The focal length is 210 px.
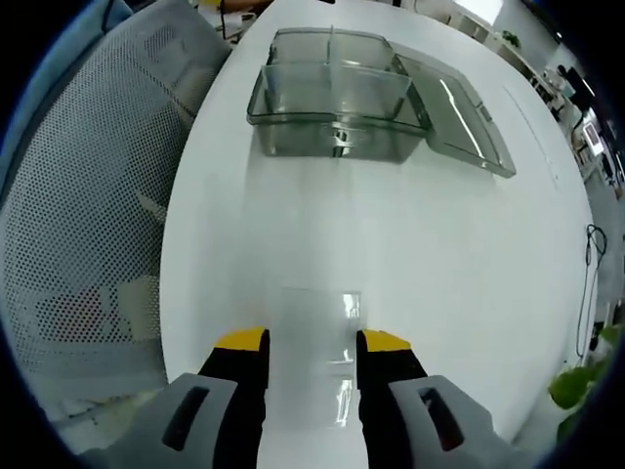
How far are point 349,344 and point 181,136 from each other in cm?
28.1

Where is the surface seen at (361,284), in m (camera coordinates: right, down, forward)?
(0.031, 0.029, 0.127)

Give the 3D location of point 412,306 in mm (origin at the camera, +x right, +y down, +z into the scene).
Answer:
(67, 46, 124)

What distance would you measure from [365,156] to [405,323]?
0.401 ft

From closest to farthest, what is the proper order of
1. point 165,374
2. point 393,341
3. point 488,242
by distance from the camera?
point 393,341 < point 165,374 < point 488,242

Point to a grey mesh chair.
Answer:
(87,195)

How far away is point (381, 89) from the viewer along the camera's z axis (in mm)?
122

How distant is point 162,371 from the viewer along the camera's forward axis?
0.358 feet

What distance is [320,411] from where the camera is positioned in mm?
107

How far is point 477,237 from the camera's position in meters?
0.14

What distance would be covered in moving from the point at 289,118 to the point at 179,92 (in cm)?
20.8

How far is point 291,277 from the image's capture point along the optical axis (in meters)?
0.13

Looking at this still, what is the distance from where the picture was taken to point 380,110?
0.15 meters

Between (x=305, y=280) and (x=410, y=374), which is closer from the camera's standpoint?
(x=410, y=374)

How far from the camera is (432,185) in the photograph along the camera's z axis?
143mm

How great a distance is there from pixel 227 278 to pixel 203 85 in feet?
0.86

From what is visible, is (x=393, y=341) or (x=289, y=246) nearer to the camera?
(x=393, y=341)

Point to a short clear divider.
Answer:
[320,314]

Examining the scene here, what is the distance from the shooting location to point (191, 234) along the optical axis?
0.437 ft

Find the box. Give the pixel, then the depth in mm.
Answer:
(338,108), 155 mm
